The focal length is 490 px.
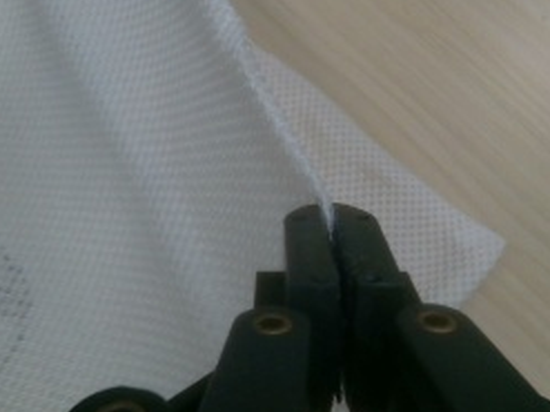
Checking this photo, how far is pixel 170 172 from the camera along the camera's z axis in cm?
18.1

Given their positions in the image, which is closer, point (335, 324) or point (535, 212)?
point (335, 324)

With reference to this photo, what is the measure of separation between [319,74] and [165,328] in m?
0.147

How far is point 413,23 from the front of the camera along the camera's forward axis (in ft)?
0.864

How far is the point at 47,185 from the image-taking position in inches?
8.02

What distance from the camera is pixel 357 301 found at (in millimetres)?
78

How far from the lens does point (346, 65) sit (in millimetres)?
252

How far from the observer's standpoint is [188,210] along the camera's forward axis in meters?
0.175

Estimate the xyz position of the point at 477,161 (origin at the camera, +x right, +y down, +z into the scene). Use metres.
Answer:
(0.101, -0.022, 0.239)

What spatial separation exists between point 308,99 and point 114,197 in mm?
107

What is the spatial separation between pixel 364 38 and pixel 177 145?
0.438 feet

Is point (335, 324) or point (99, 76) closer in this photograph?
point (335, 324)

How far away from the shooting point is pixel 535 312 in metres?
0.216

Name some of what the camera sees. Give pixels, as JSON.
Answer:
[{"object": "mesh", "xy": [145, 145]}]

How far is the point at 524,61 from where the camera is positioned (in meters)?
0.259

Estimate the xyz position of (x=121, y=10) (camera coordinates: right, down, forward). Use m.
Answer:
(-0.061, -0.078, 0.194)

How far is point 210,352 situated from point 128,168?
0.257 ft

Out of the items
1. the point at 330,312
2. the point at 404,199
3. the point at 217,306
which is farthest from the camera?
the point at 404,199
